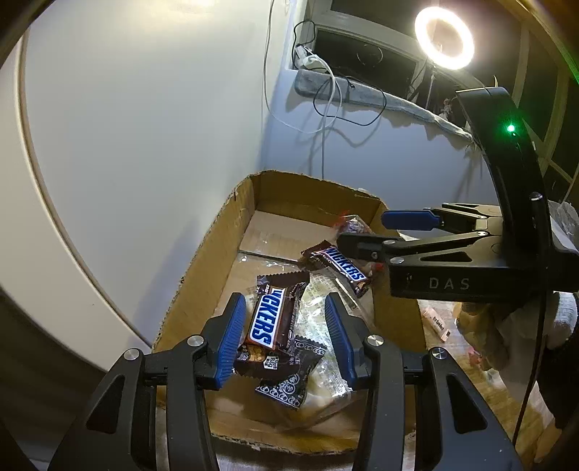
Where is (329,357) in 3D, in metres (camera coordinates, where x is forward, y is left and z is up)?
(0.136, -0.031, -0.081)

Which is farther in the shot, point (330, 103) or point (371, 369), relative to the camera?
point (330, 103)

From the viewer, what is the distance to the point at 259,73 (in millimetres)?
313

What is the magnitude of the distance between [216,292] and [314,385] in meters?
0.114

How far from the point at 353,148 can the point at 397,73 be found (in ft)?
3.084

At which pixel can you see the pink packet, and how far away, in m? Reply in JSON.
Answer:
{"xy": [436, 322], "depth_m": 0.203}

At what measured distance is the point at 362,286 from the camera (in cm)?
20.6

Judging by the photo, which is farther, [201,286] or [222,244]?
[222,244]

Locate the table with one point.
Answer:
(505, 409)

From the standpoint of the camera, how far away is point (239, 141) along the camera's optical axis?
337mm

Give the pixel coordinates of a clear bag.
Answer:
(330, 375)

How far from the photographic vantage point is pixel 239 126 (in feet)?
1.029

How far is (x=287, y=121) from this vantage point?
1.940ft

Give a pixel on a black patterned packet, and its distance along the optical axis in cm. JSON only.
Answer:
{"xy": [292, 376], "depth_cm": 11.4}

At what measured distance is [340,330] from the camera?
0.085 m

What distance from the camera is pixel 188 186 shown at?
202mm

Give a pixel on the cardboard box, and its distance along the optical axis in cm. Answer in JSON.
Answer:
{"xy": [212, 249], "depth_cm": 17.7}

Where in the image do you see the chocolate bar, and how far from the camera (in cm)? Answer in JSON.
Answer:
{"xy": [269, 318], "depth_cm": 13.0}

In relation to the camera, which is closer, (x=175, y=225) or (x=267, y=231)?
(x=175, y=225)

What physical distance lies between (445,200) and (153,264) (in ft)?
2.886

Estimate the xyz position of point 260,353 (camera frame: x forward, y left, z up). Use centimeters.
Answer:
(11.7, 1.5, -6.5)

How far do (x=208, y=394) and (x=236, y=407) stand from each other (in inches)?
0.89

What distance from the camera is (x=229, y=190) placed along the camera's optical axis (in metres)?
0.355
